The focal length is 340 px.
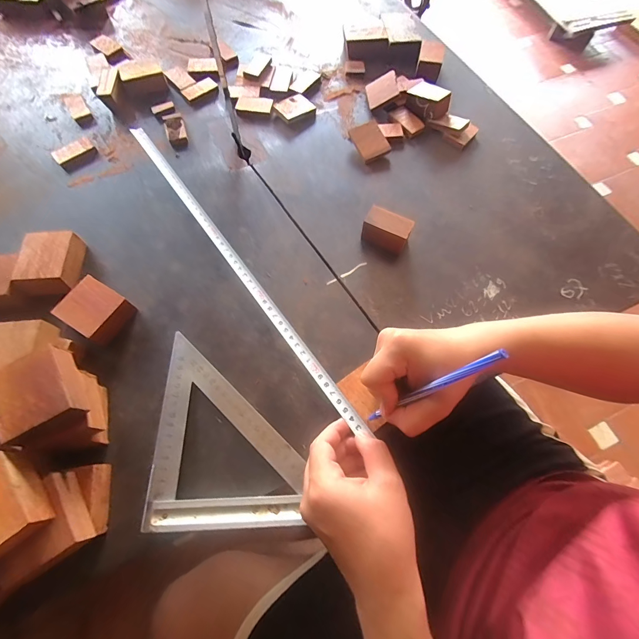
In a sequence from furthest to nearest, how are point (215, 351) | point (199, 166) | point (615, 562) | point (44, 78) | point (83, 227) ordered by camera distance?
point (44, 78), point (199, 166), point (83, 227), point (215, 351), point (615, 562)

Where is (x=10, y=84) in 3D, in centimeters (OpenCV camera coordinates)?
(-50.8, -38.5, 55.4)

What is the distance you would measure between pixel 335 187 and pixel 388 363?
29.7cm

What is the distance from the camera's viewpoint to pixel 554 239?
0.43 metres

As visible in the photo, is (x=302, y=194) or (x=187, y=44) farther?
(x=187, y=44)

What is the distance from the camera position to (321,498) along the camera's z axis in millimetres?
250

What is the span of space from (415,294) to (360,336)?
89 millimetres

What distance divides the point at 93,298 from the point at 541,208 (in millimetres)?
570

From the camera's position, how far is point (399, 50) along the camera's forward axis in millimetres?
571

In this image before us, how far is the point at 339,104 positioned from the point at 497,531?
2.023 feet

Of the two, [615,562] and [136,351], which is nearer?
[615,562]

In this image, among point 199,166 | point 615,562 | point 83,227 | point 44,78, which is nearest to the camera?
point 615,562

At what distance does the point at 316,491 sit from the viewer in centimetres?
25.5

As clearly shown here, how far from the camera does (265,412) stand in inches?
13.73

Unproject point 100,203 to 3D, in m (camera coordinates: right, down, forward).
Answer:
(-0.291, -0.154, 0.449)

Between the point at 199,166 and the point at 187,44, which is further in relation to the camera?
the point at 187,44

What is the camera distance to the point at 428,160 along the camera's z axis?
49.0 centimetres

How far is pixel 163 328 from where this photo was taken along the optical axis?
38.6 centimetres

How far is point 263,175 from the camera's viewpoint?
47.8 centimetres

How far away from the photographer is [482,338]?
293 mm

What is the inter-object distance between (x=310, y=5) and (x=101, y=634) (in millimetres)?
1608

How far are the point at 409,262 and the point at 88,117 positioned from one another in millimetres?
535

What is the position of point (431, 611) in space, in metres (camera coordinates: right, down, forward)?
(0.118, 0.306, 0.353)
